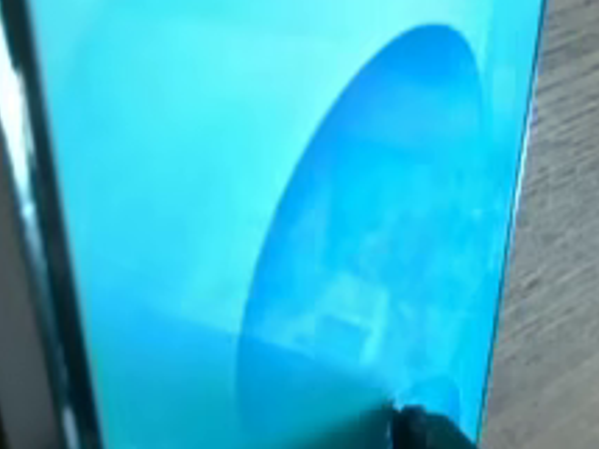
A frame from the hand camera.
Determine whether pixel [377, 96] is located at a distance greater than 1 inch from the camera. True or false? True.
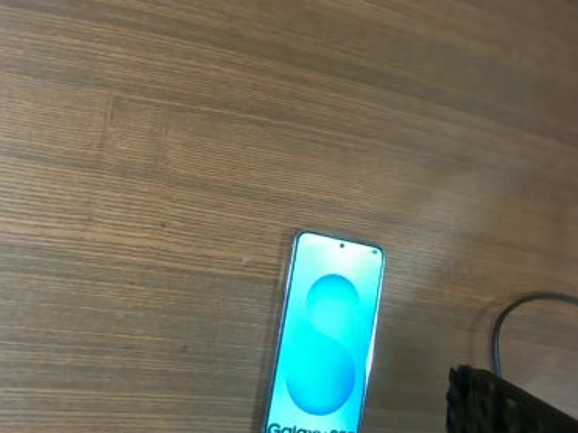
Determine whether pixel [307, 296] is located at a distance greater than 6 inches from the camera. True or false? True.
